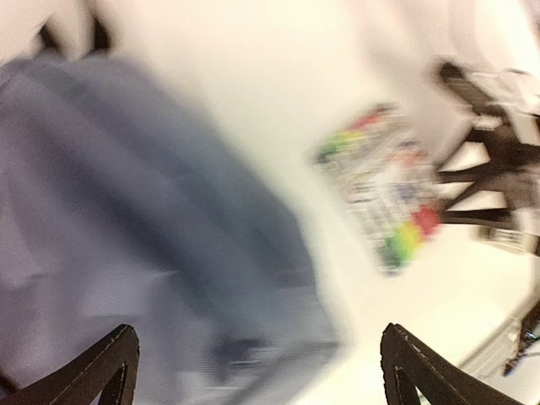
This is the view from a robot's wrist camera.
Find the depth of the bag at (127, 212). Tell me briefly.
The bag at (127, 212) sits about 8.4 inches away.
For the bag at (127, 212), what's the left/right correction for the gripper? Tell me briefly.
Maybe 4.3 inches left.
